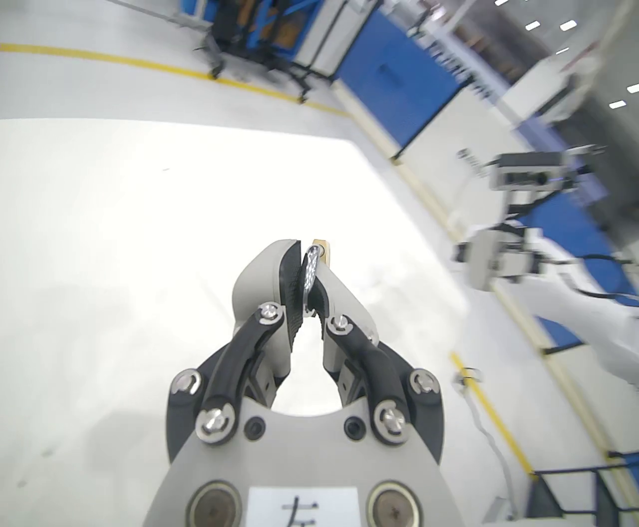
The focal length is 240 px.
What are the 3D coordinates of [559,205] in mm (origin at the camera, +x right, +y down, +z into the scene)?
(2382, -556, 2118)

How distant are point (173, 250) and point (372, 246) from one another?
367mm

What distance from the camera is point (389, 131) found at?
2.957m

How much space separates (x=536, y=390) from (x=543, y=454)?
0.607 metres

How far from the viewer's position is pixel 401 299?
18.49 inches

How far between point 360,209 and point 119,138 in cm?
44.0

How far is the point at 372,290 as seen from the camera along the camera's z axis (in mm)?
429

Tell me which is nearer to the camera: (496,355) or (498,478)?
(498,478)

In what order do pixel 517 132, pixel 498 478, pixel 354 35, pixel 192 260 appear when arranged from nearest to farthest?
pixel 192 260, pixel 498 478, pixel 517 132, pixel 354 35

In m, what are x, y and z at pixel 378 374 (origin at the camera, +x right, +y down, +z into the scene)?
(0.020, 0.033, 0.071)

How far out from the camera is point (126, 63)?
1.365 m

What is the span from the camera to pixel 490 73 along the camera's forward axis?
12.181 feet

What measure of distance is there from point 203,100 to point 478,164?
2.648 m

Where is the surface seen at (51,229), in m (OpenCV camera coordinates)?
(-0.242, -0.032, 0.205)

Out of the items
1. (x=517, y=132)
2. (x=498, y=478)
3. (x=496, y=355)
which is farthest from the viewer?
(x=517, y=132)

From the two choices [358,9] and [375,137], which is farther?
[375,137]

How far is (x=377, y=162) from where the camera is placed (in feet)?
9.085

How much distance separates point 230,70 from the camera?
1979 millimetres

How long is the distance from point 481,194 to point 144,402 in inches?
125.55

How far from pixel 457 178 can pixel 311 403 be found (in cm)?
307.0

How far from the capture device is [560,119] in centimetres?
354.1

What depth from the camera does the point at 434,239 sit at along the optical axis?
2638 mm

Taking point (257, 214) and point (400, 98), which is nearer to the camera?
point (257, 214)
